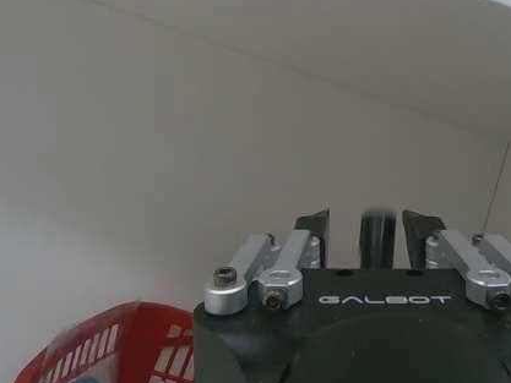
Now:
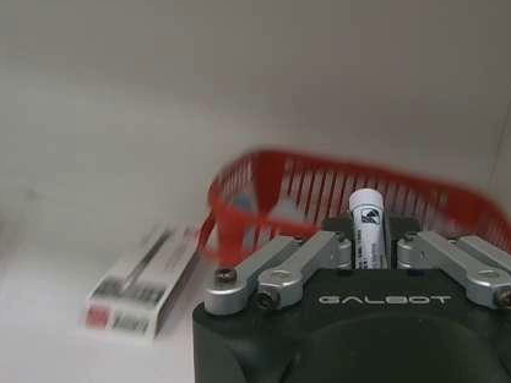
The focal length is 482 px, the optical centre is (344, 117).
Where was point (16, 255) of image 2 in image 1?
out of view
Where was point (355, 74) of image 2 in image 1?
[284, 218]
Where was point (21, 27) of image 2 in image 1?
out of view
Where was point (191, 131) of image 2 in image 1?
[48, 269]
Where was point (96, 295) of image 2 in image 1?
out of view
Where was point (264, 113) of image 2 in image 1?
[155, 255]
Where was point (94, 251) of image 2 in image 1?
out of view
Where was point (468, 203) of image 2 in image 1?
out of view
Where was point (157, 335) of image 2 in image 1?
out of view
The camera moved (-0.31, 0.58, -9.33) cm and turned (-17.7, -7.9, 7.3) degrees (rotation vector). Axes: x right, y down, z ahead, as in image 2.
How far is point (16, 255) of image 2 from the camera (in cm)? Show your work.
Match in image 1: out of view, so can't triangulate
Depth by eye ≈ 42.5 cm
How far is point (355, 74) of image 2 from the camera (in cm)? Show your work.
Match in image 1: (284, 218)
Lens distortion: small
Without the rotation = (284, 218) rotated by (17.7, 7.9, -7.3) degrees = (355, 70)
Disparity in y = 70 - 74 = -4 px, too small to triangulate
Depth by eye ≈ 49.1 cm
